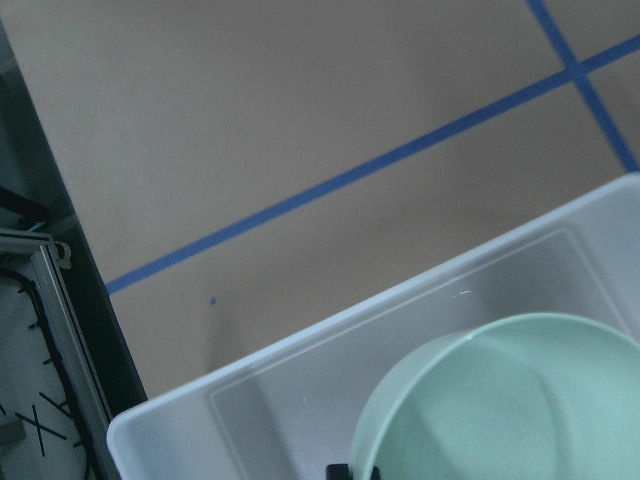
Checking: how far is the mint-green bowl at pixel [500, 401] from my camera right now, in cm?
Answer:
Roughly 21.7cm.
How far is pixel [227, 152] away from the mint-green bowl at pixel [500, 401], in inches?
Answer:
Roughly 9.9in.
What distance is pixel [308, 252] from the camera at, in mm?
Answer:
Roughly 338mm.
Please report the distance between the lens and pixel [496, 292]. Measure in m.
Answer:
Roughly 0.315m.
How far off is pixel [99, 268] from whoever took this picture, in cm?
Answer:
Roughly 36.3cm.
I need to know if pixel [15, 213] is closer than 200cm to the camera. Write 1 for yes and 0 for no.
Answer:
1
